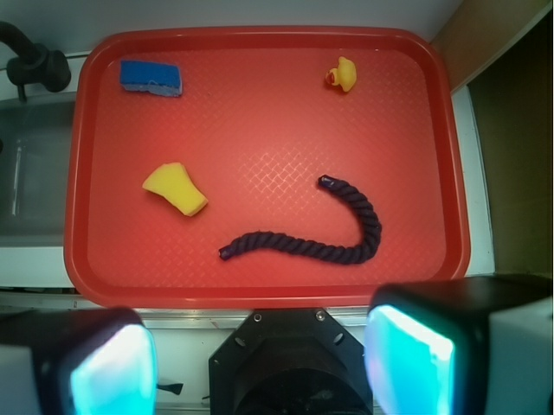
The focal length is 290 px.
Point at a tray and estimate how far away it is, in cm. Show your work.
Pixel: (260, 137)
Opposite edges: (70, 167), (460, 167)
Span in the image = 460 - 70 = 390 px
Actual span ≈ 40.4 cm
Distance from the camera = focal length × actual span / span in the image = 290 × 40.4 / 390 = 30.0 cm
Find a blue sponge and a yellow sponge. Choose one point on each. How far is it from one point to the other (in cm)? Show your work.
Blue sponge: at (151, 76), depth ≈ 29.6 cm
Yellow sponge: at (177, 188), depth ≈ 26.6 cm
Offset in the image plane ≈ 12.8 cm
Depth offset = 29.6 - 26.6 = 3.0 cm
Distance = √(offset in the image plane² + depth offset²) = √(12.8² + 3.0²) = 13.1 cm
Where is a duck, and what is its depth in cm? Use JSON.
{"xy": [343, 74], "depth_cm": 29.0}
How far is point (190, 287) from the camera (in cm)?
28.2
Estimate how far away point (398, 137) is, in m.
0.30
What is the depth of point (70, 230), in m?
0.28
